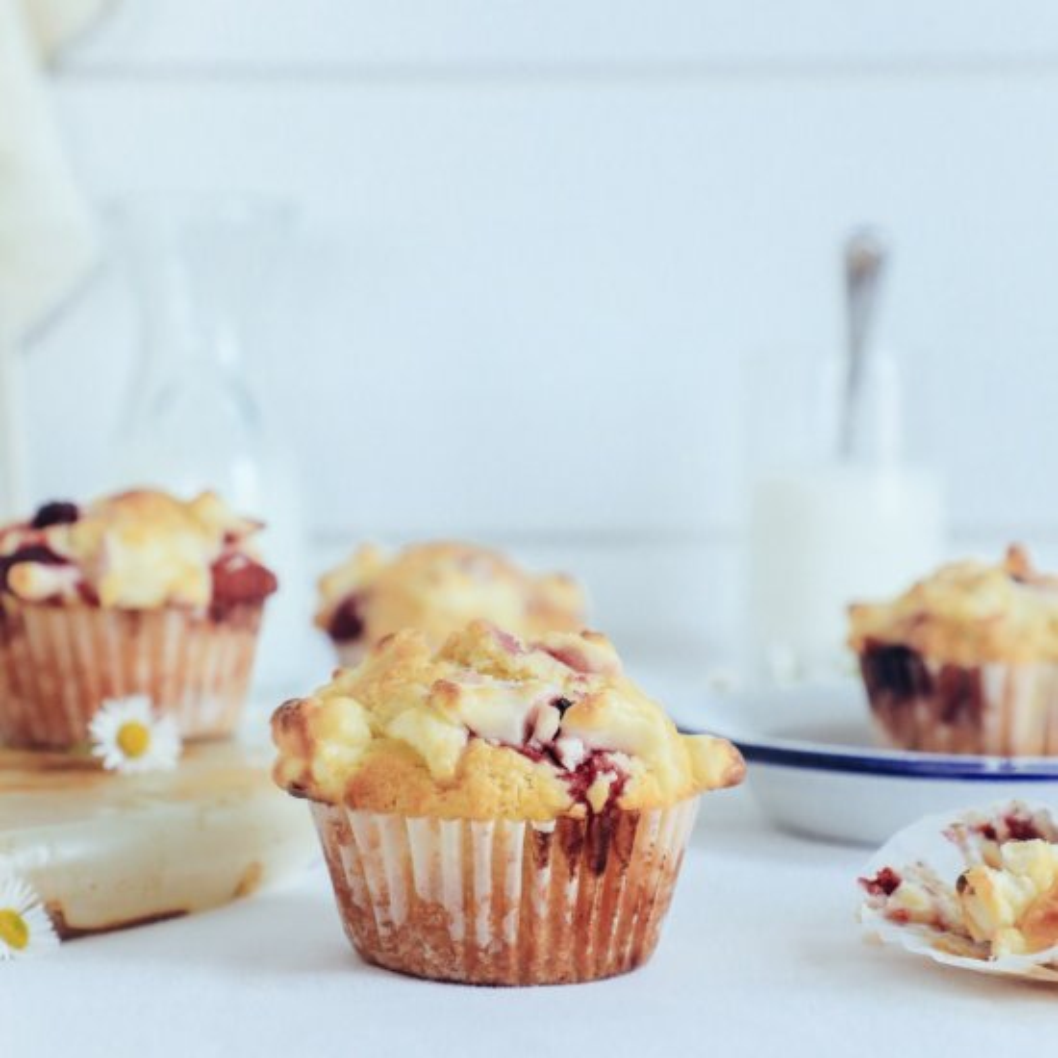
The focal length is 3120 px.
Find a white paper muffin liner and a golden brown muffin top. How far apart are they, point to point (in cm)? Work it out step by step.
White paper muffin liner: at (504, 891), depth ≈ 59.3 cm
Golden brown muffin top: at (491, 733), depth ≈ 59.8 cm
Difference across the image ≈ 3.0 cm
Depth difference = 59.8 − 59.3 = 0.5 cm
Straight-line distance = √(difference across the image² + depth difference²) = √(3.0² + 0.5²) = 3.0 cm
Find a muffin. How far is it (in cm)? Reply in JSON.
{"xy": [499, 803], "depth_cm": 58.8}
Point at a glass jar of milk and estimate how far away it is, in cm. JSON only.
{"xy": [831, 512], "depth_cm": 94.6}
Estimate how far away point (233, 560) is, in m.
0.738
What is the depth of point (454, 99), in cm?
102.1
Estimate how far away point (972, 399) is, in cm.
103.7
